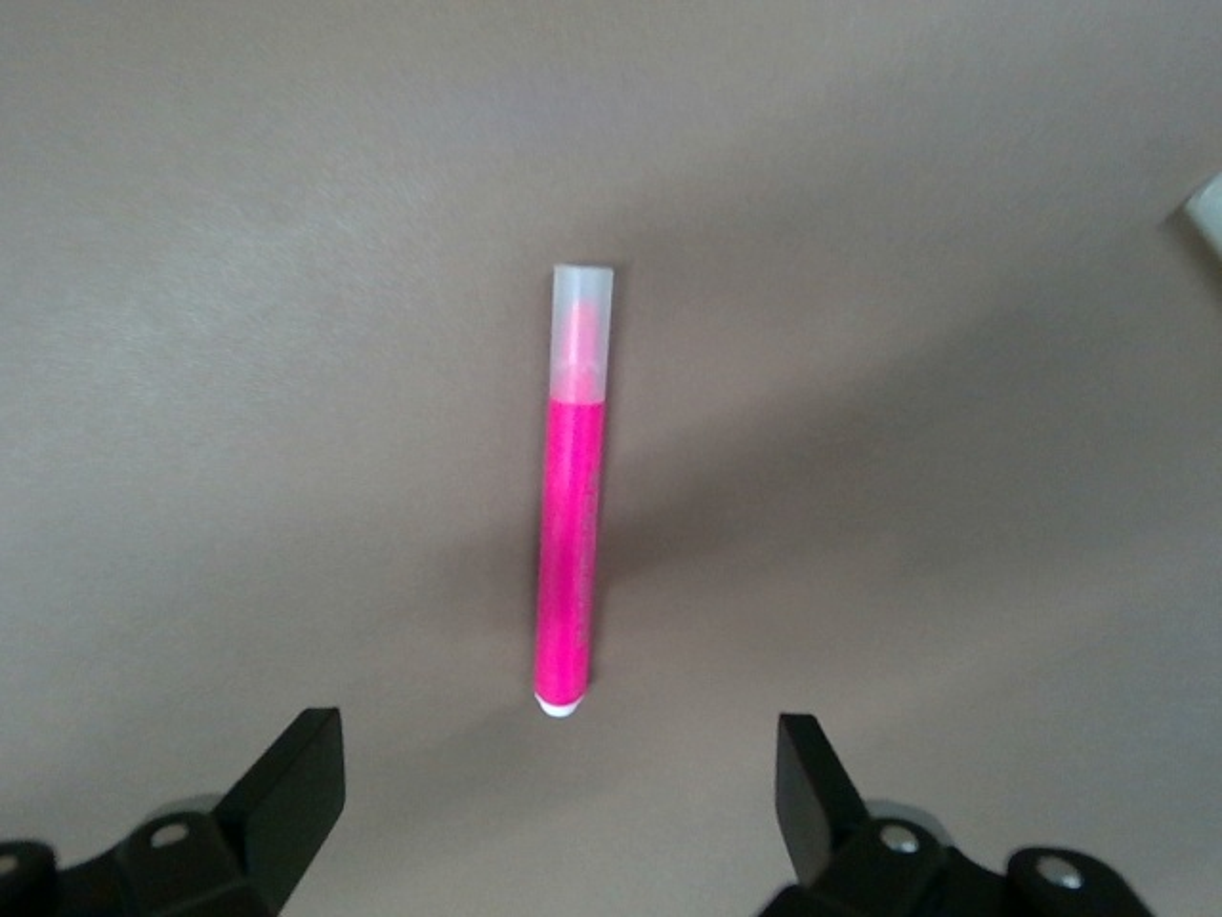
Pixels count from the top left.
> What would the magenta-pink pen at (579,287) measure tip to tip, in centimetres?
Looks like 13.2 centimetres.
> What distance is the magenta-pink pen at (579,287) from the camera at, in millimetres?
About 189 millimetres from the camera.
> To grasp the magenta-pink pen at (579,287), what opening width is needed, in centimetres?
Around 1.5 centimetres across.
